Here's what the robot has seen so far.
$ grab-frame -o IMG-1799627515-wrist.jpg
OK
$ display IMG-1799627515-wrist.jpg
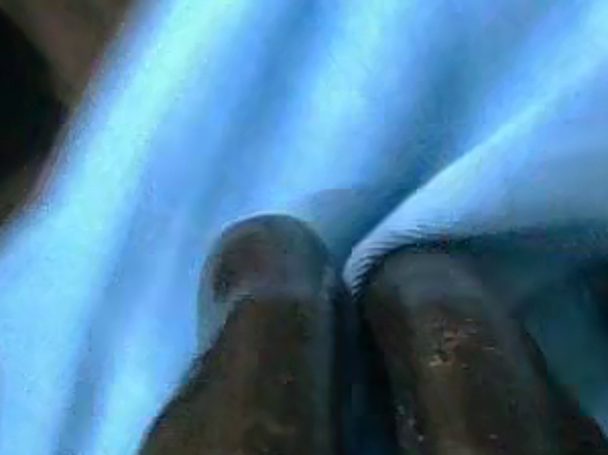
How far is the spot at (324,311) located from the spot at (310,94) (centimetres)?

4.1 centimeters

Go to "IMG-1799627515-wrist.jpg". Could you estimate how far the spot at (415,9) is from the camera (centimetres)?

10.6 centimeters

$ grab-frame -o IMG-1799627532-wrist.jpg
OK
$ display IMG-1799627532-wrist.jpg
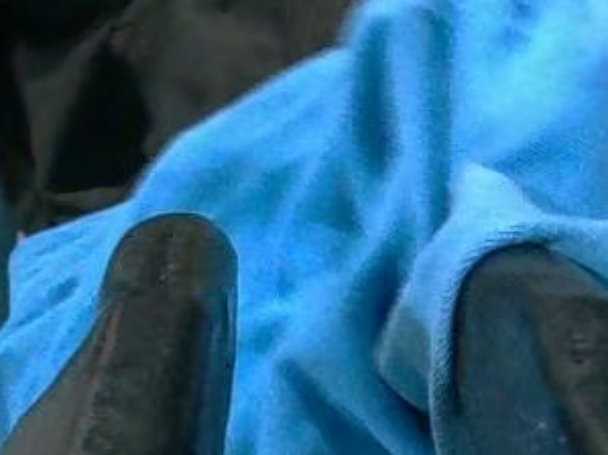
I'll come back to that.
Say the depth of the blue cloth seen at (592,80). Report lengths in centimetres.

13.5 centimeters

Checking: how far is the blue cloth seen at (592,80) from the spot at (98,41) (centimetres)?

20.2 centimeters

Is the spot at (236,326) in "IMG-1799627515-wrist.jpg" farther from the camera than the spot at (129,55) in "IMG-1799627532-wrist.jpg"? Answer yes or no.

no

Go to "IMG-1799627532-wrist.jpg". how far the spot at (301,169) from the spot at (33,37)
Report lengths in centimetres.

15.6 centimeters

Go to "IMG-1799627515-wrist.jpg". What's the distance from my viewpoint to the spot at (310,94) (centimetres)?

11.0 centimeters

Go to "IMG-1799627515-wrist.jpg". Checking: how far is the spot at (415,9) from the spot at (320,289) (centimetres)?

4.3 centimeters

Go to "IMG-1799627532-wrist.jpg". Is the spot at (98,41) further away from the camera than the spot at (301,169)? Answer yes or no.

yes

